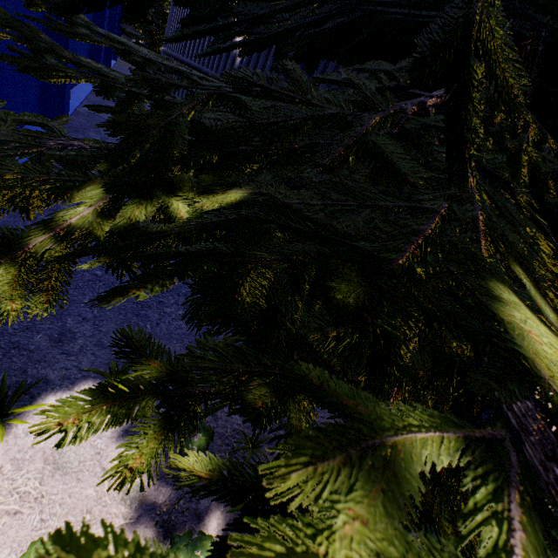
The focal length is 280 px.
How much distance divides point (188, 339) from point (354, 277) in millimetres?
3033

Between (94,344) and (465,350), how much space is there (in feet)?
10.8

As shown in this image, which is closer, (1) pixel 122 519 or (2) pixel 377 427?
(2) pixel 377 427

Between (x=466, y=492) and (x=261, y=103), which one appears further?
(x=261, y=103)

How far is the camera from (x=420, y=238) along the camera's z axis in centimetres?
134

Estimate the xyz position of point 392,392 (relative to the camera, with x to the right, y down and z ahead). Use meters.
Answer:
(0.67, 0.67, 1.63)

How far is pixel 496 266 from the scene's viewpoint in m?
1.28

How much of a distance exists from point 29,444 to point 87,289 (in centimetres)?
186

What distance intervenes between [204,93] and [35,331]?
2772 millimetres

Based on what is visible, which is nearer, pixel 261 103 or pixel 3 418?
pixel 261 103

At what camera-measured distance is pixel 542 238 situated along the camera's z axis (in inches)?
79.1

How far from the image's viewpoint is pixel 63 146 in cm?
183

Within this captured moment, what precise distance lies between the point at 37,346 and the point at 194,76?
9.64 feet

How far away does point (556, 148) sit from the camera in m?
2.06

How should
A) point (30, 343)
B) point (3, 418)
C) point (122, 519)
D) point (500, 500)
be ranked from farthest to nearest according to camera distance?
point (30, 343) > point (3, 418) > point (122, 519) > point (500, 500)

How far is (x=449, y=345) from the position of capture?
150cm

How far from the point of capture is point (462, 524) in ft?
1.42

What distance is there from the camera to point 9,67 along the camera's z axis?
5.11m

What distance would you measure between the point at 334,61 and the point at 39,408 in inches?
222

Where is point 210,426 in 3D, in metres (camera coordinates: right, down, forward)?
(-0.66, 1.42, 2.68)

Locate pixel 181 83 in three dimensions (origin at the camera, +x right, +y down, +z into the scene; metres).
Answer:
(-0.75, -1.51, 2.15)

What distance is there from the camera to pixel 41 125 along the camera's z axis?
78.1 inches

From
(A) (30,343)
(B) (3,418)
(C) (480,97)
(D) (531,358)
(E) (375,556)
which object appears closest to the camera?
(E) (375,556)
